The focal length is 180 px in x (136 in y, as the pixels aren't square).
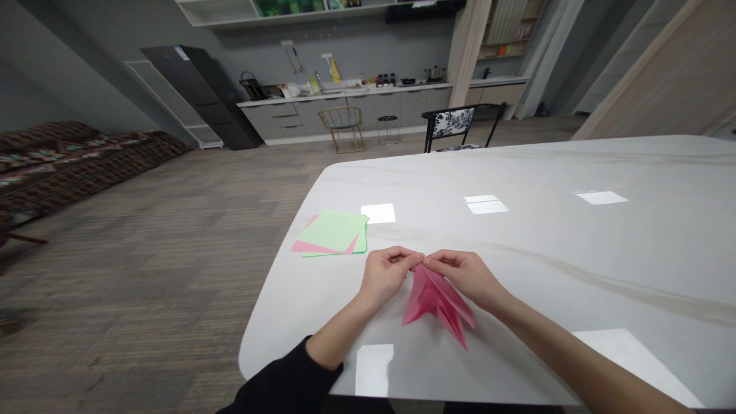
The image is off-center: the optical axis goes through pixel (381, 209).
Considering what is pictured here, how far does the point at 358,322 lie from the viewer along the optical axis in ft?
0.746

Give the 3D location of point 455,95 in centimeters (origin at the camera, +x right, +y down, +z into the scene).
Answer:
(108.7, -222.9, 268.0)

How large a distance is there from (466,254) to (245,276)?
1.356 metres

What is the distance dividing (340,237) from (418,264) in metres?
0.223

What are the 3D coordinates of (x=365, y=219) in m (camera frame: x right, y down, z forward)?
(-0.044, 0.039, 0.494)

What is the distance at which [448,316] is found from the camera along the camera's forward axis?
269mm

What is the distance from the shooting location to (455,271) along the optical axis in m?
0.253

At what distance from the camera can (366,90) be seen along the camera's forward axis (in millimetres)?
2732

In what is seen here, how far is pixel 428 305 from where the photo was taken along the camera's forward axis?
28.9 cm

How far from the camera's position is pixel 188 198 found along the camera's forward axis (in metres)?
2.004

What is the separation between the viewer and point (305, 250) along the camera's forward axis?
427mm

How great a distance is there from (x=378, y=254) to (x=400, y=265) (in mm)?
42

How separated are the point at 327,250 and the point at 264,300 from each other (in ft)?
0.515

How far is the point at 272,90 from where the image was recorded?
114.02 inches

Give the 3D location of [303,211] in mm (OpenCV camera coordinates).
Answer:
(-243, 8, 564)

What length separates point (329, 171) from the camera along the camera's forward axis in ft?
2.379
